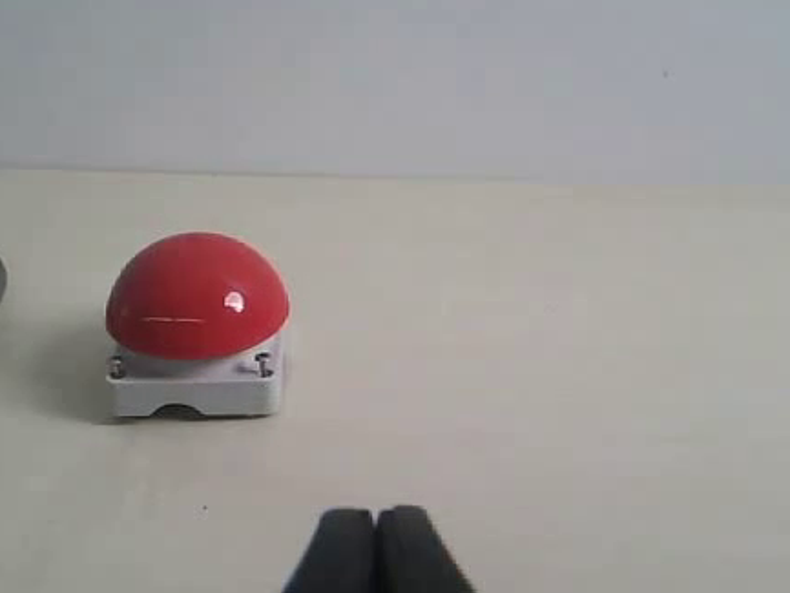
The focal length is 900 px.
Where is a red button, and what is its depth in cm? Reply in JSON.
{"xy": [196, 296], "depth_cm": 40.6}
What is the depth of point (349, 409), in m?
0.45
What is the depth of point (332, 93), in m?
0.65
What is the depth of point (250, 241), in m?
0.61
